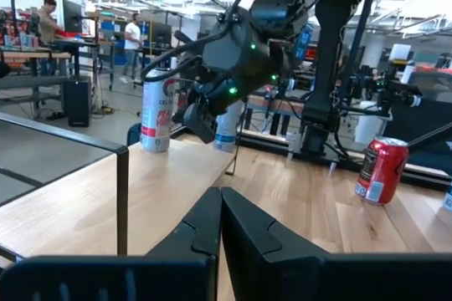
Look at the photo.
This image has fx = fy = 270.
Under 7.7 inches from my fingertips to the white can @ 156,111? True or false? false
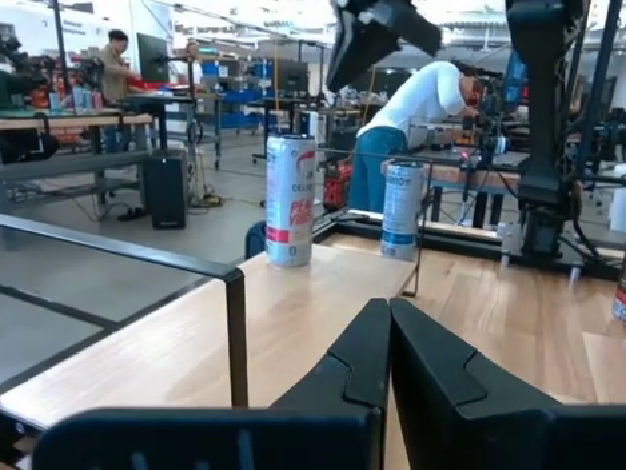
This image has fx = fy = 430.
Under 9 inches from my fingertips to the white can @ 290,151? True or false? false
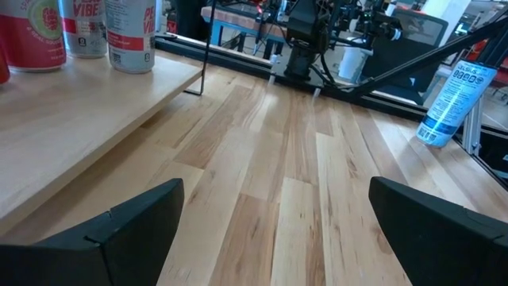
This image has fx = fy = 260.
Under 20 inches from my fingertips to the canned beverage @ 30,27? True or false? true
